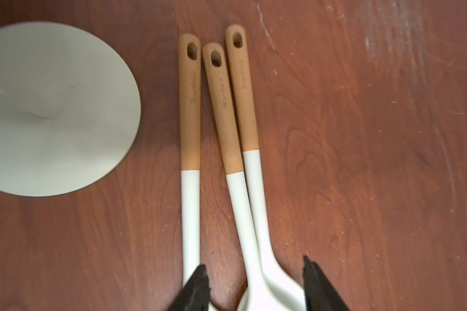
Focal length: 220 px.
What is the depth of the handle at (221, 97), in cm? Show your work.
True size ≈ 12.4 cm
Opposite edges: (211, 43), (235, 172)
Apparent size = √((235 - 211)² + (172 - 43)²) = 131 px
Depth = focal length · true size / apparent size = 220 · 12.4 / 131 = 20.8 cm
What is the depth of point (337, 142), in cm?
26.9
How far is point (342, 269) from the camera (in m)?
0.253
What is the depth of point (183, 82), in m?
0.217
